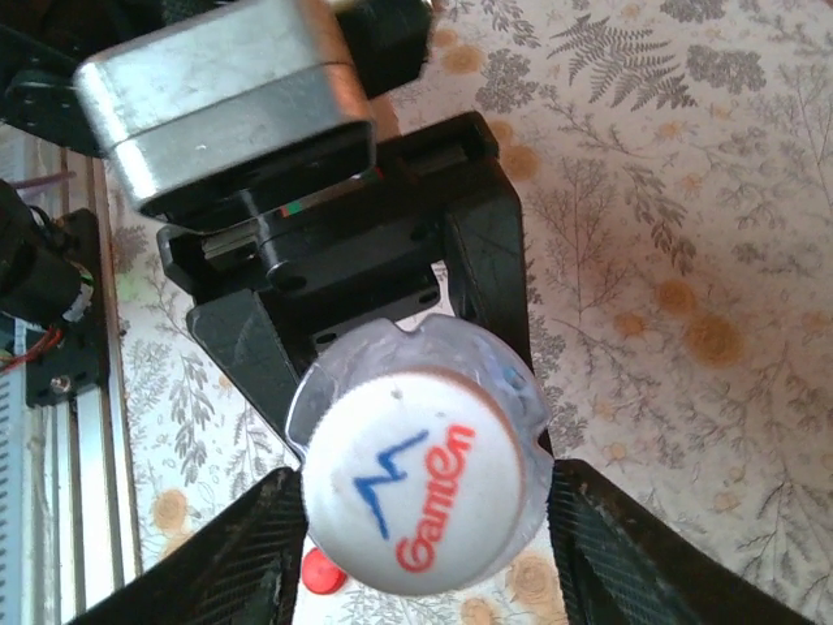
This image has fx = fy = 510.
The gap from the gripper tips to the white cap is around 1.1 in.
